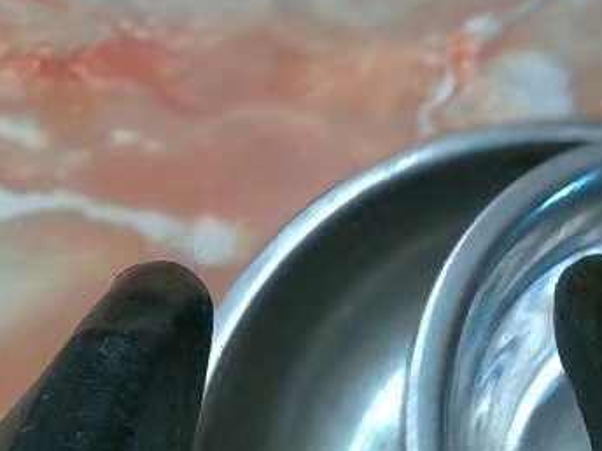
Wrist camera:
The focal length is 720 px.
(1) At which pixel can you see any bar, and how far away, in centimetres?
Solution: I don't see the bar anywhere in the frame.
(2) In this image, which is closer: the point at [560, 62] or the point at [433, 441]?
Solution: For the point at [560, 62] versus the point at [433, 441], closer to the camera is the point at [433, 441].
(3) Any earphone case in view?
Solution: No.
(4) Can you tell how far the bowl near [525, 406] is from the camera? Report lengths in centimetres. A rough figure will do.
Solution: The bowl near [525, 406] sits 14 cm from the camera.
